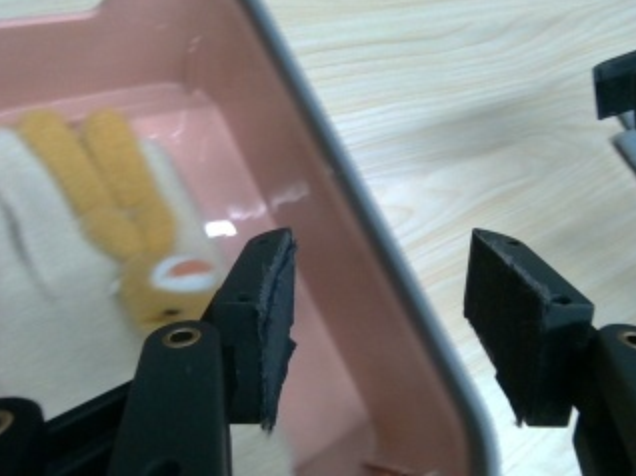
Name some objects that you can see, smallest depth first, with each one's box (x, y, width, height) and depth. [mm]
1. yellow animal sock: [18, 110, 126, 150], 198 mm
2. white sock: [140, 138, 86, 138], 201 mm

